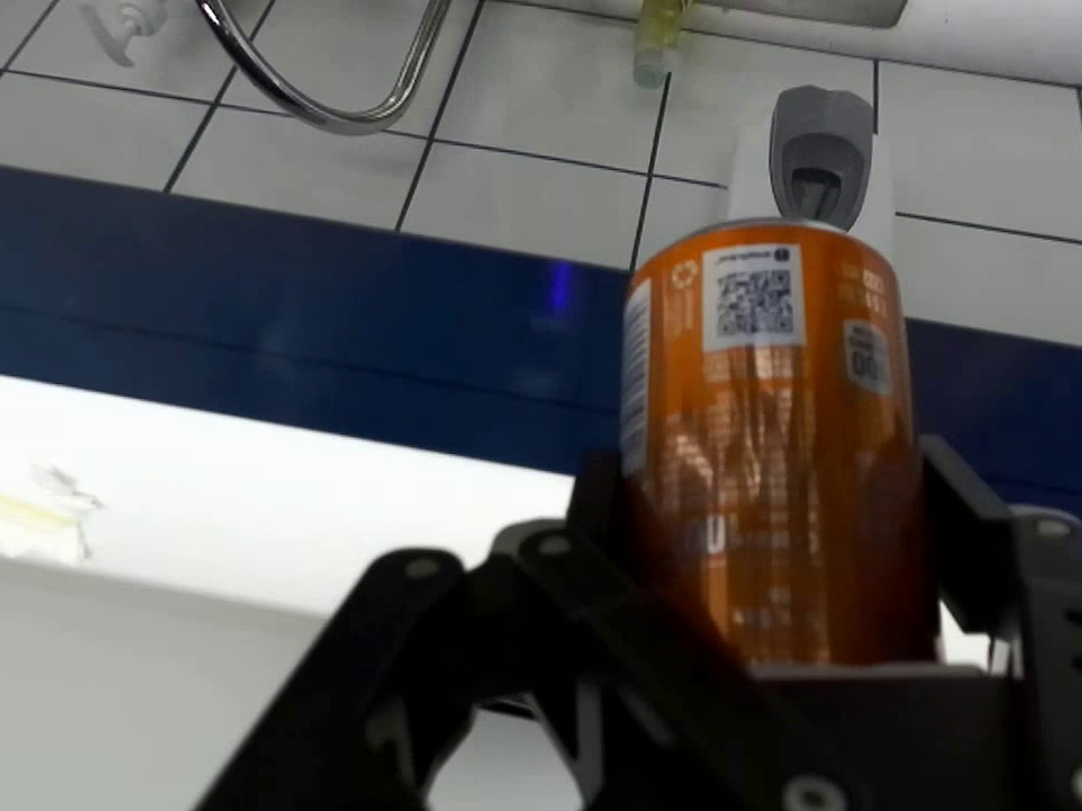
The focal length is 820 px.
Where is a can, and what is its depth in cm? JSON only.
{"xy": [769, 416], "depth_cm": 13.6}
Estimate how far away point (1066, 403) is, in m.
0.249
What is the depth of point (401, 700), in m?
0.099
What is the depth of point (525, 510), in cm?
25.7
